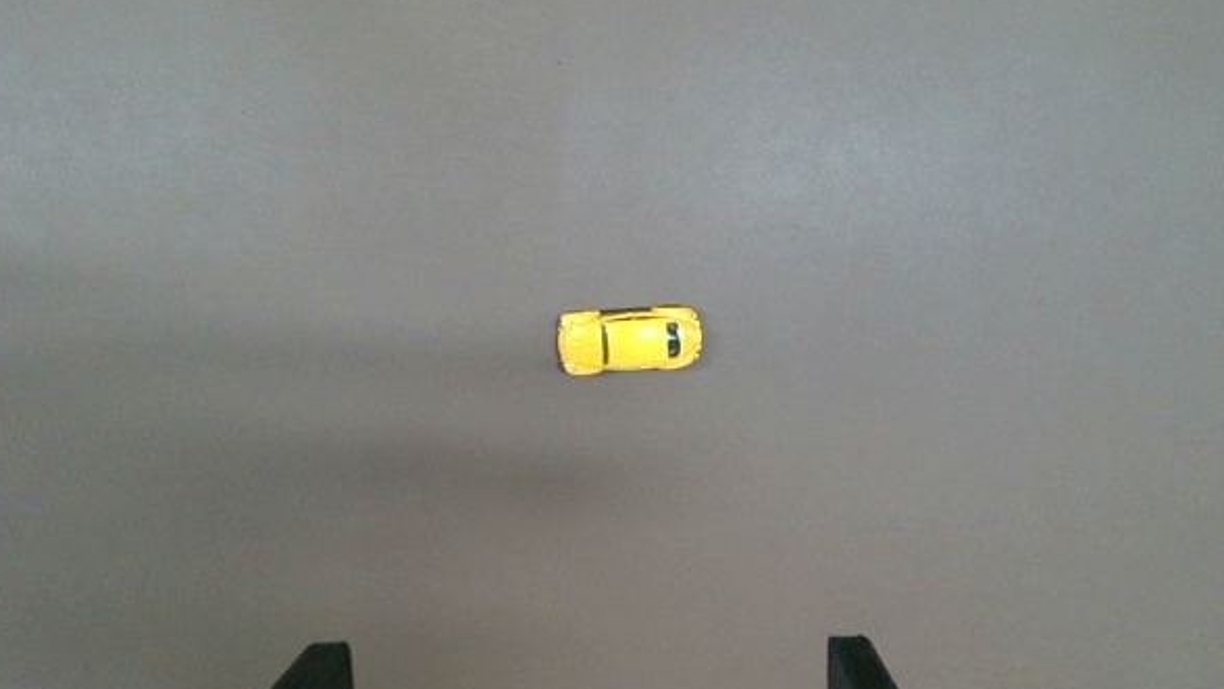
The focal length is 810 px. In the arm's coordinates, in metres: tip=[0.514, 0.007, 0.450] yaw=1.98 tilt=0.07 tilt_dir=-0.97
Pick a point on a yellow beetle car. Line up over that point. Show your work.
Yellow beetle car: pixel (648, 338)
Going straight down, the gripper lands at: (667, 363)
Error right in the picture ≈ -0.014 m
Error up in the picture ≈ 0.019 m
Picture right, in the arm's axes = (cos(yaw), sin(yaw)) = (cos(1.98), sin(1.98)) = (-0.398, 0.917)
Picture up, in the arm's axes = (-sin(yaw), cos(yaw)) = (-0.917, -0.398)
Move = error right × picture right + error up × picture up = -0.014 × (-0.398, 0.917) + 0.019 × (-0.917, -0.398) = (-0.012, -0.020) m
Target = tip + move = (0.514, 0.007) + (-0.012, -0.020) = (0.502, -0.013) m
Length of the move = √((-0.012)² + (-0.020)²) = 0.023 m
Lined up already (within 0.02 m)? 0.023 ≥ 0.02, so no
